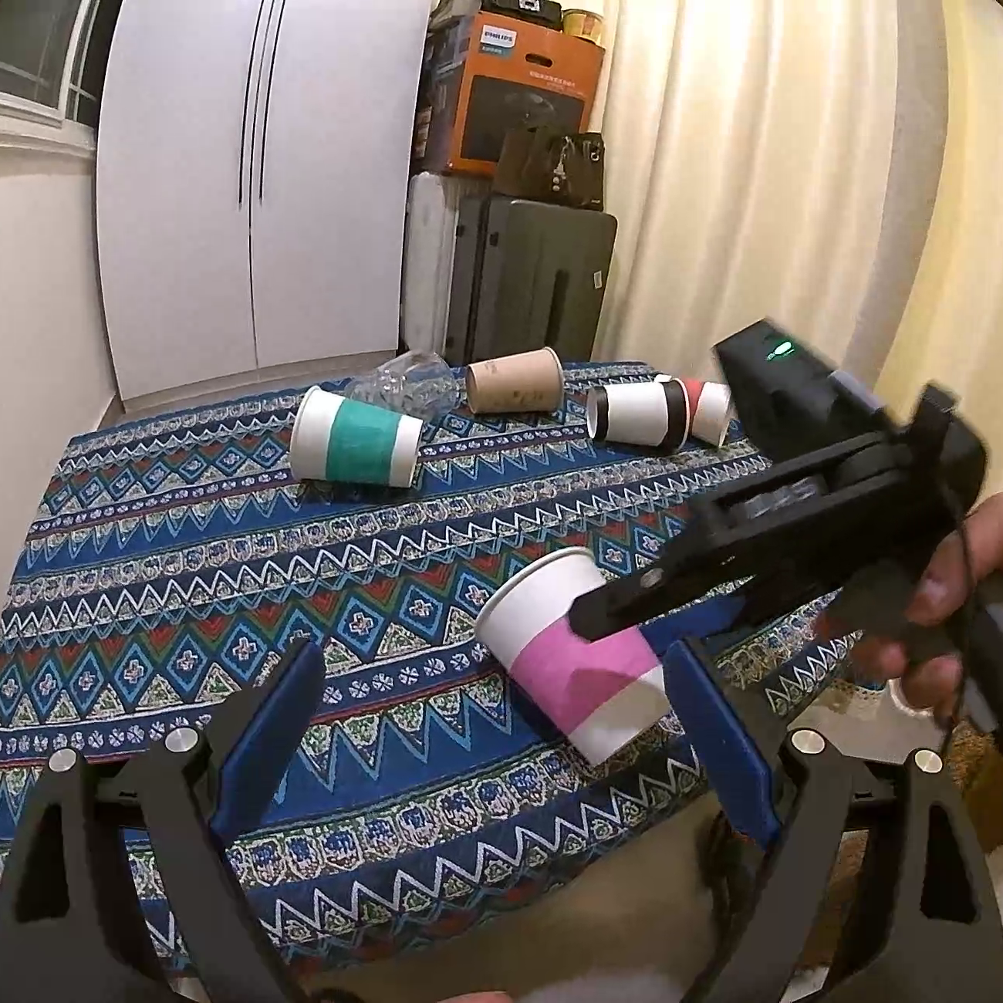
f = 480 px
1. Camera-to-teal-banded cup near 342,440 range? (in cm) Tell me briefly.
32.7 cm from the camera.
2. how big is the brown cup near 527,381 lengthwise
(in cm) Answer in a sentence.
I'd guess 9.8 cm.
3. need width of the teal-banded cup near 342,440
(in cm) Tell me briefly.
Roughly 6.0 cm.
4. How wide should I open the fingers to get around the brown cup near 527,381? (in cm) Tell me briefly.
Somewhere near 5.7 cm.
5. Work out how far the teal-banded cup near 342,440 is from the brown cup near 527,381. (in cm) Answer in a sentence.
They're about 20.8 cm apart.
